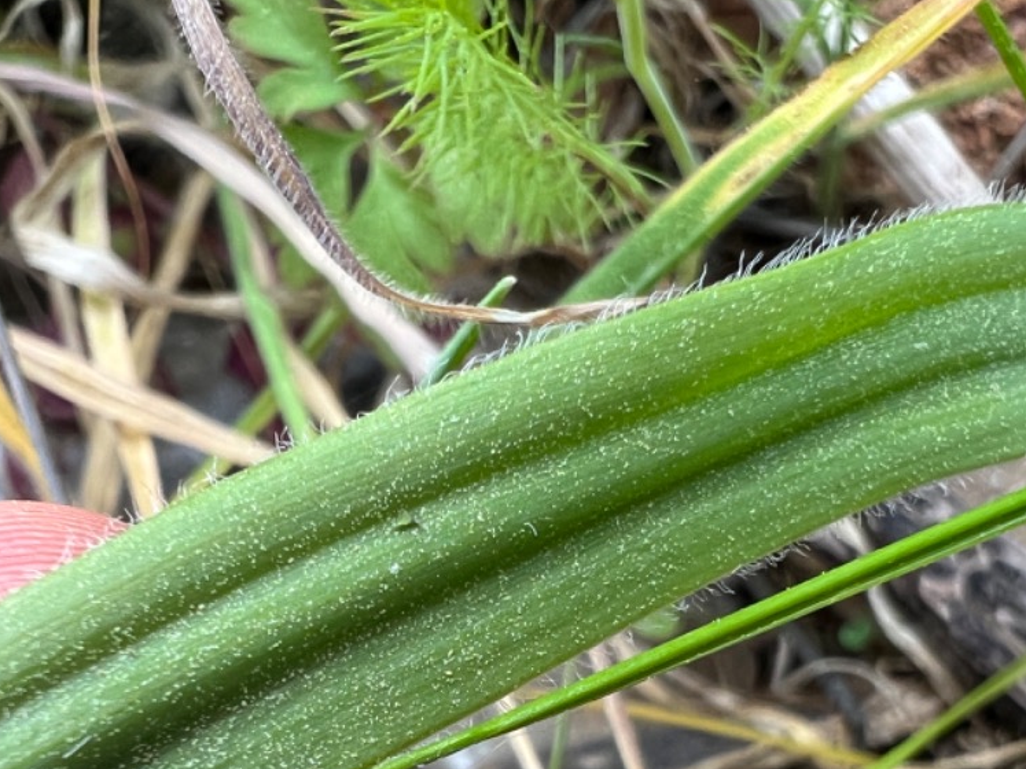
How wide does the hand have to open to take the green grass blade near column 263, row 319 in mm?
2 mm

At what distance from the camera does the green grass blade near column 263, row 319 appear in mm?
92 mm

